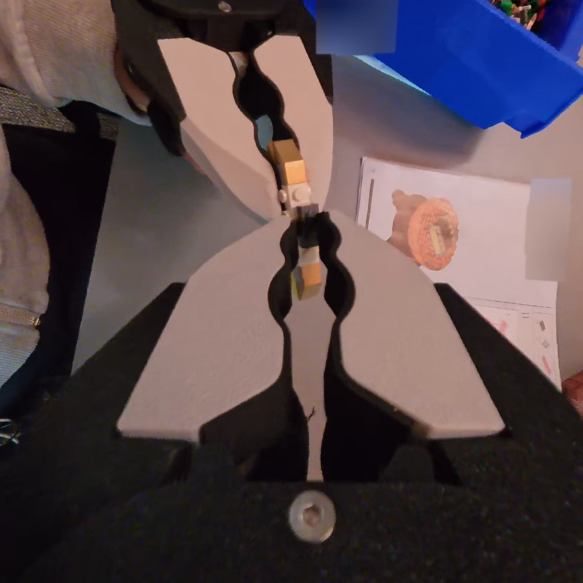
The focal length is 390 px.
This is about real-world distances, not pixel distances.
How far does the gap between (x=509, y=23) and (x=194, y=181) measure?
21.3 cm

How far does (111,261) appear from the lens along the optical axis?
0.897 ft

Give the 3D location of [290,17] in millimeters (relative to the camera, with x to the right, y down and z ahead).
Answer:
(0, -132, 172)

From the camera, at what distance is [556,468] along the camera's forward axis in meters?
0.059

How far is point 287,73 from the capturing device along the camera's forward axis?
160 mm

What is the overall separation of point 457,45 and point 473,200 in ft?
0.396

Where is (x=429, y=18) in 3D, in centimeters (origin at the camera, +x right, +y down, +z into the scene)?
(8.1, -16.0, 20.4)

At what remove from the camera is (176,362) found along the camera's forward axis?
3.07 inches

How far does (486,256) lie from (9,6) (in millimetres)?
350

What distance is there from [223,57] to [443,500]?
6.64 inches

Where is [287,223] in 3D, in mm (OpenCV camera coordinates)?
(-1, -21, 116)

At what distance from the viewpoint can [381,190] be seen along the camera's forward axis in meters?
0.287

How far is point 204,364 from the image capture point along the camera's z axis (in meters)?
0.077

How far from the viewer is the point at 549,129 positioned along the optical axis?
29.7cm

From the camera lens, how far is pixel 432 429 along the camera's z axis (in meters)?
0.065

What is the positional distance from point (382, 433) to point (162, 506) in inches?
1.41

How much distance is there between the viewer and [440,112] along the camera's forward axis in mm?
288

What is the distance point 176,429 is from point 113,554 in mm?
19
